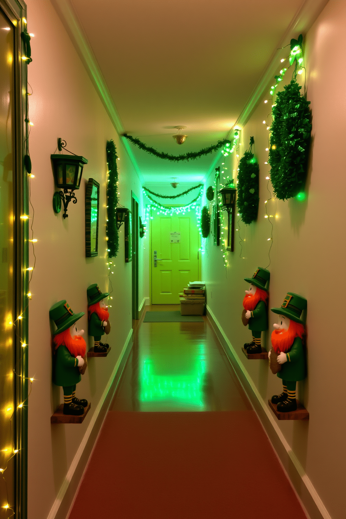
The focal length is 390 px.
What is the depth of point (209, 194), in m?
6.605
